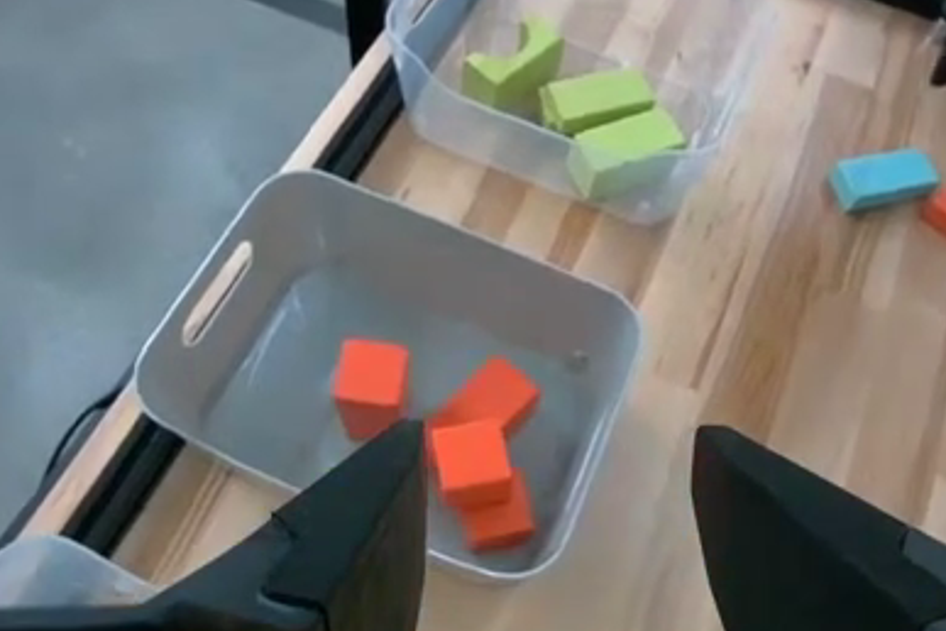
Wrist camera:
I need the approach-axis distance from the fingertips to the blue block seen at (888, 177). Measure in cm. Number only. 39.1
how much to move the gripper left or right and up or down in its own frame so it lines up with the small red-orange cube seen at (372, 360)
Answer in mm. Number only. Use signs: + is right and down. [-73, 80]
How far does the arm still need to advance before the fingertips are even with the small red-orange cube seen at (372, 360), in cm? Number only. 23.3
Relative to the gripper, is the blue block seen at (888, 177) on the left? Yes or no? no
